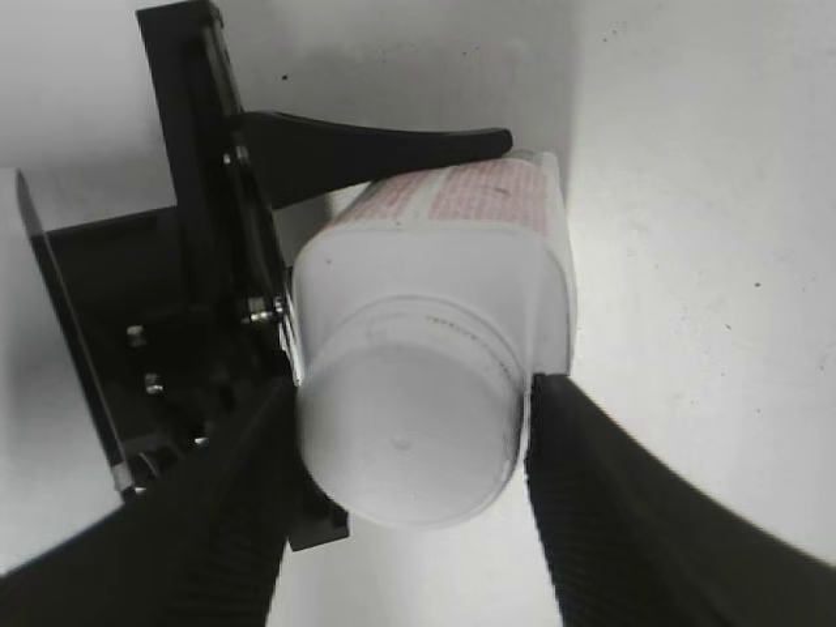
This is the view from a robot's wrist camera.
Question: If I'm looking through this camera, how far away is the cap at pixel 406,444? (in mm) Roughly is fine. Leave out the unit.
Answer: 103

